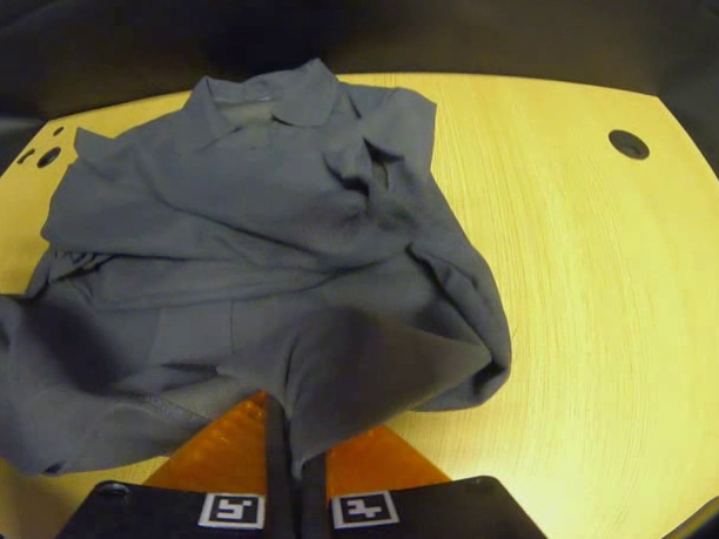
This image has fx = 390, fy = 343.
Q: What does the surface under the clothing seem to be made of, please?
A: Light wood or wood laminate
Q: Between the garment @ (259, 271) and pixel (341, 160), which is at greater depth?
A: pixel (341, 160)
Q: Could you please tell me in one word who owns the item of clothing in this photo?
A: Unknown
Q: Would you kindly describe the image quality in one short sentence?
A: The image is a little soft and grainy, but the main items are still easy to make out.
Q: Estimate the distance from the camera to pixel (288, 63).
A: approx. 41.3 cm
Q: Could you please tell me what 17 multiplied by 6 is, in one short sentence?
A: 17 multiplied by 6 is 102.
